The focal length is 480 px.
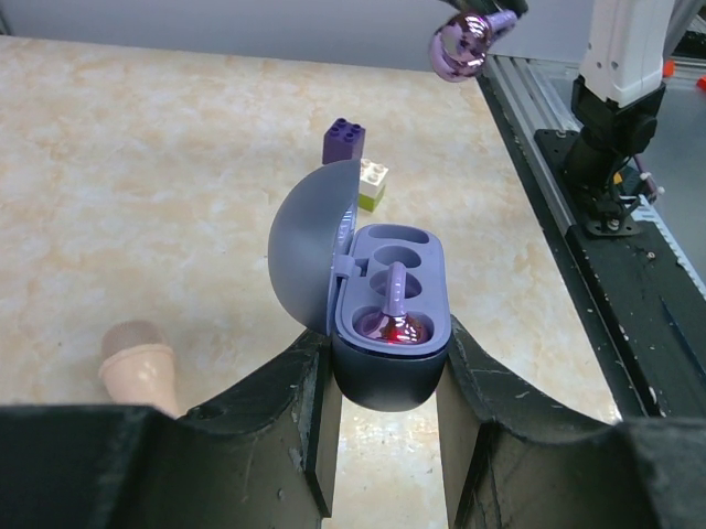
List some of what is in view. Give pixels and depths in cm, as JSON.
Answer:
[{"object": "charging case", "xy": [389, 331], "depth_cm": 10.5}]

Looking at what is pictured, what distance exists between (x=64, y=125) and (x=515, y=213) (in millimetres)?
524

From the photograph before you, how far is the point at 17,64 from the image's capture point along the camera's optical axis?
2.047 ft

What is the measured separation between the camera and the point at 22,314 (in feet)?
1.321

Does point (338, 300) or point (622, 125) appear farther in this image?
point (622, 125)

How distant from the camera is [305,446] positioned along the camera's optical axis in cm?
9.1

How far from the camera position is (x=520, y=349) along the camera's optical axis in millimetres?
426

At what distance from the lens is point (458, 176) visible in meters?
0.576

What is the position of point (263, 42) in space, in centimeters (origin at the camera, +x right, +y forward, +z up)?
(-13.8, 74.9, 34.5)

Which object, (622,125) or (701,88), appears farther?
(701,88)

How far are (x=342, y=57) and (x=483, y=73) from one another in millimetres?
239

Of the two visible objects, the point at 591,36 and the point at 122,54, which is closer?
the point at 591,36

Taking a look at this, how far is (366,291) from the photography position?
0.378ft

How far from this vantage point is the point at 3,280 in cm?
42.1

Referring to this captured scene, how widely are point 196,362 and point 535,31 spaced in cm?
73.3

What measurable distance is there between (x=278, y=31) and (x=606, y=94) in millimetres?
498

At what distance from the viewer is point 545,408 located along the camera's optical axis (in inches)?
3.07

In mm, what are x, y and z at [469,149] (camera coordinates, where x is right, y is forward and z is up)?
(153, 614, 151)
